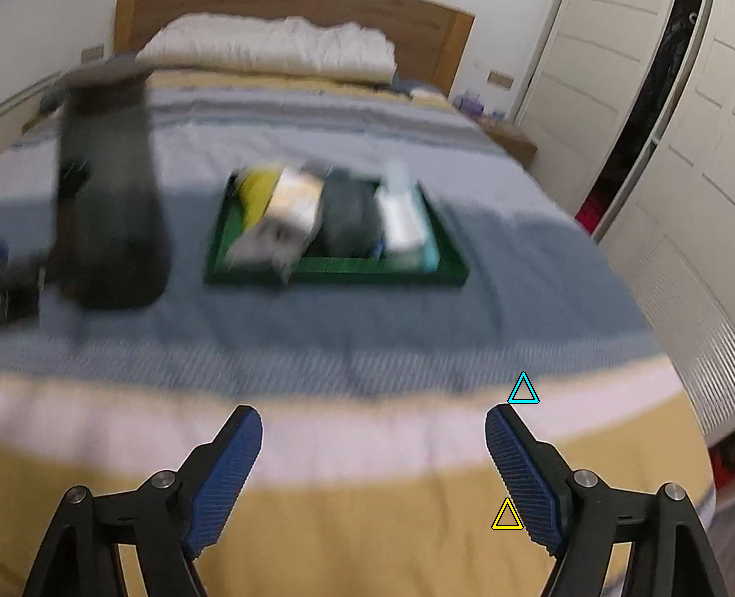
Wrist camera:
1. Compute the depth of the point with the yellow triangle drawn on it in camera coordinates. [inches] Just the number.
10.4
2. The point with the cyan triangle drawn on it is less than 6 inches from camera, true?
no
